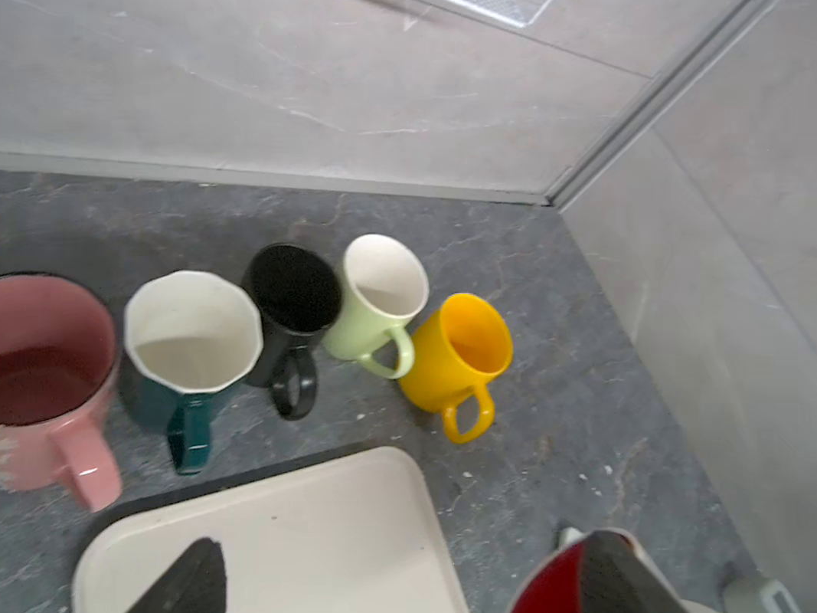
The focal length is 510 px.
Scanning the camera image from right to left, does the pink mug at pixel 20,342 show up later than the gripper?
yes
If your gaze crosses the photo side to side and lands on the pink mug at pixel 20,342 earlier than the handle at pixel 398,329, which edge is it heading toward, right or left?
right
